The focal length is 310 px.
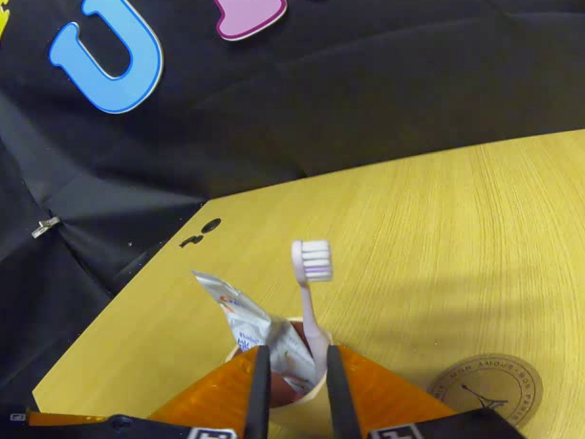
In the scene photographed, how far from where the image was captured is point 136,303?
0.508 m

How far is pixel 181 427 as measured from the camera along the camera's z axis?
66mm

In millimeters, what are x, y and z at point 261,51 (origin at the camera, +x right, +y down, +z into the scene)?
(-46, -296, 410)

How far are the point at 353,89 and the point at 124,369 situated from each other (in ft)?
1.970

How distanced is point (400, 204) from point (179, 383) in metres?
0.398

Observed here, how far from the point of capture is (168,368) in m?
0.341

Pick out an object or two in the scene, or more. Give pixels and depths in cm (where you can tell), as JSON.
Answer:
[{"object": "coaster", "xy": [489, 388], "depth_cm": 15.3}, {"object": "toothbrush", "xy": [315, 341]}, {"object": "cup", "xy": [300, 391]}]

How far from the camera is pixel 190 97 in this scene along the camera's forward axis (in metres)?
0.510

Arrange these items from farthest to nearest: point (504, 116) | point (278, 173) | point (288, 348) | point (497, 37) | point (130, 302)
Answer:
1. point (278, 173)
2. point (130, 302)
3. point (504, 116)
4. point (497, 37)
5. point (288, 348)

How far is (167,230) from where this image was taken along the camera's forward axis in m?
0.836

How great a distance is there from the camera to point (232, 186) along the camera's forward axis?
683mm

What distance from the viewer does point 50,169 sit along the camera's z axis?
2.405 feet

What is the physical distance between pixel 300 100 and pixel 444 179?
0.267 m

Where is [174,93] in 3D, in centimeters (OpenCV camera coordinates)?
(-22.2, -27.2, 50.7)

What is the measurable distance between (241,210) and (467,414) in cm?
59.7

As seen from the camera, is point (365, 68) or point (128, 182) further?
point (128, 182)

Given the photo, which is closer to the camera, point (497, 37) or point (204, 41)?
point (497, 37)

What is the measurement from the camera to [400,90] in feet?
1.325
